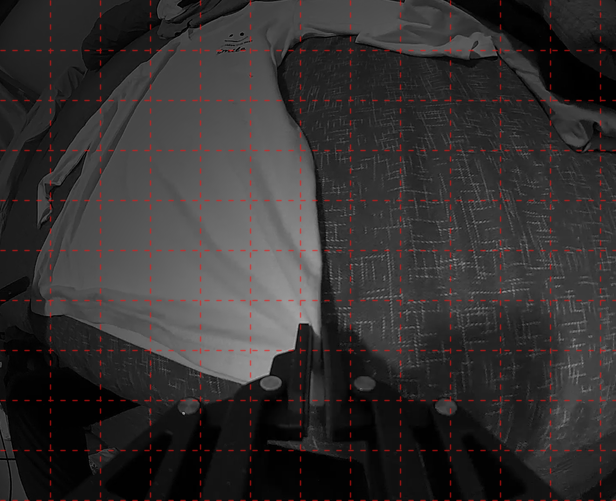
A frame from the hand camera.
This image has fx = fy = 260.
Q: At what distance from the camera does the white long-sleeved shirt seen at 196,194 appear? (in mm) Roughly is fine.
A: 196 mm
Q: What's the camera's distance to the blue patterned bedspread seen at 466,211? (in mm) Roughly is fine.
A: 131 mm
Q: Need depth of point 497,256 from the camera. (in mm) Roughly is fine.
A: 115 mm
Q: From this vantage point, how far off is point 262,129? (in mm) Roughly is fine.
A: 197 mm
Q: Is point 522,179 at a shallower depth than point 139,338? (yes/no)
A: yes
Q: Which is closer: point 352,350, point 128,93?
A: point 352,350
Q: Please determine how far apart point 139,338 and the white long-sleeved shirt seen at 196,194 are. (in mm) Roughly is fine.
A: 124 mm
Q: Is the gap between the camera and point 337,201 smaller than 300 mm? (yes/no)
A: yes
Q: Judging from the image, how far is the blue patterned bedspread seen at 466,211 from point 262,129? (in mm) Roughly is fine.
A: 163 mm
